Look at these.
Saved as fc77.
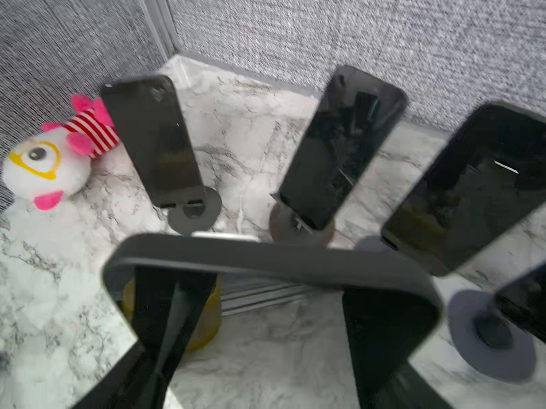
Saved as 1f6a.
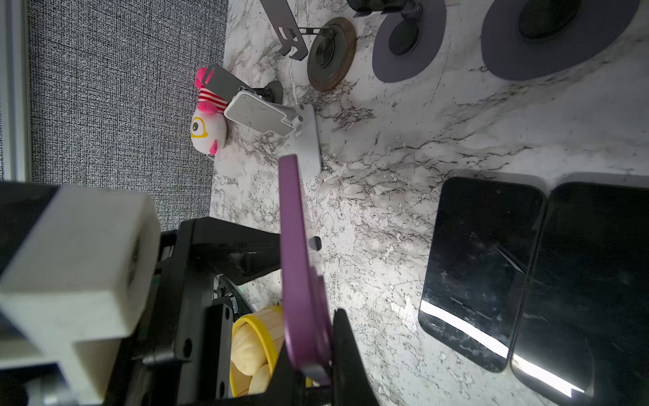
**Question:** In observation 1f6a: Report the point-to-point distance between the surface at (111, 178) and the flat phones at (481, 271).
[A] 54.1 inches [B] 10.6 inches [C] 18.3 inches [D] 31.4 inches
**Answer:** D

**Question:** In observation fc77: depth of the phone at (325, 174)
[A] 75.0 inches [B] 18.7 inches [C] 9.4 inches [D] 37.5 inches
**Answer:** C

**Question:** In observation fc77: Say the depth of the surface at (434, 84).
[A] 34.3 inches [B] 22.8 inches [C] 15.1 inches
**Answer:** C

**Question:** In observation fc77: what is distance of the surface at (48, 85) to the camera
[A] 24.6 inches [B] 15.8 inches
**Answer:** B

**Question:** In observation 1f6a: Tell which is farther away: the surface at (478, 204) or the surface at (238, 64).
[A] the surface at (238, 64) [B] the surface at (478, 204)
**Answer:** A

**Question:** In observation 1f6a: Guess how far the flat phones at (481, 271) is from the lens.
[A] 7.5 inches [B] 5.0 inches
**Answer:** A

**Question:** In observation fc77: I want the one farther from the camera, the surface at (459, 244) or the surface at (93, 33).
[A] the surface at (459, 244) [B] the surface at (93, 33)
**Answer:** B

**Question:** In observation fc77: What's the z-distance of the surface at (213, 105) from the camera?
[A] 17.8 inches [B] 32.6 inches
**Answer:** A

